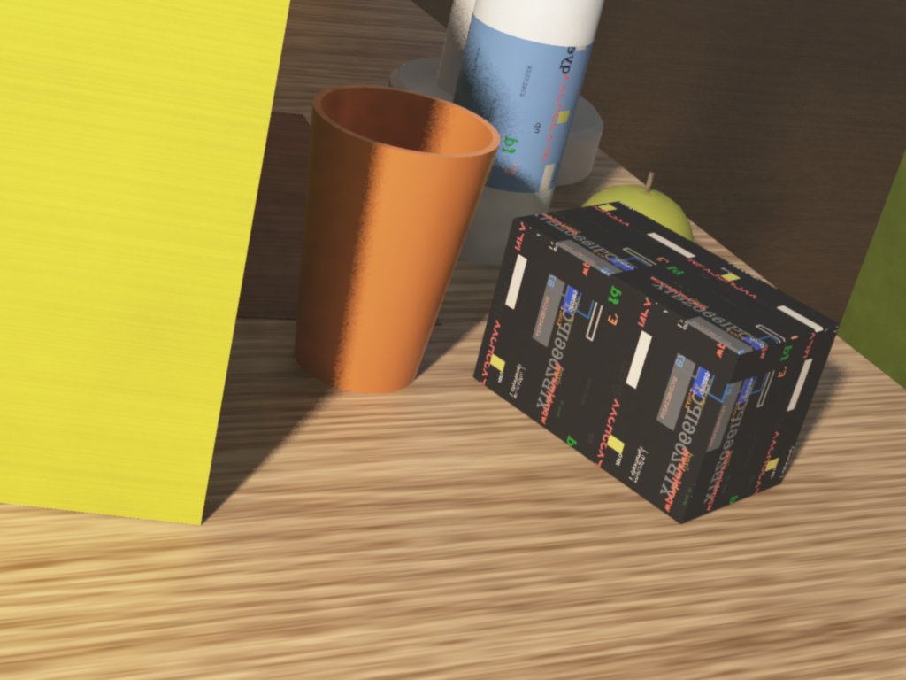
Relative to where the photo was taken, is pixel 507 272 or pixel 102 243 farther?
pixel 507 272

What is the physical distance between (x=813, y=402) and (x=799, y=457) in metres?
0.06

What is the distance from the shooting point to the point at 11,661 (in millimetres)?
423

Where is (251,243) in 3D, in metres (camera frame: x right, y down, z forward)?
(-0.095, -0.046, 0.707)

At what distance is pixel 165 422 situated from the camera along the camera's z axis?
18.85 inches

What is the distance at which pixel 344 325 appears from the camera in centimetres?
58.7

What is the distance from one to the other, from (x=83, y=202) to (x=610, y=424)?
0.767ft

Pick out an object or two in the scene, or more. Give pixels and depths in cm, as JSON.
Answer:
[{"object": "box", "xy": [652, 356], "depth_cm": 56.2}]

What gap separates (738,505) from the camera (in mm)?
589

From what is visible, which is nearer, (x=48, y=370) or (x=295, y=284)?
(x=48, y=370)

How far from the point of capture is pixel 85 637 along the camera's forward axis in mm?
438

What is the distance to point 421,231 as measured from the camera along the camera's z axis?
56.6 centimetres

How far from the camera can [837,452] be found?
649mm

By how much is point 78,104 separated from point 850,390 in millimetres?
418

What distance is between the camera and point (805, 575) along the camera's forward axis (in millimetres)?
554

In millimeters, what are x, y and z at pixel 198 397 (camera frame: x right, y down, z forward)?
(-81, 18, 476)

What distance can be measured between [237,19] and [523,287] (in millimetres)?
216

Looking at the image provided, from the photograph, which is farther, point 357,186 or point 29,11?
point 357,186
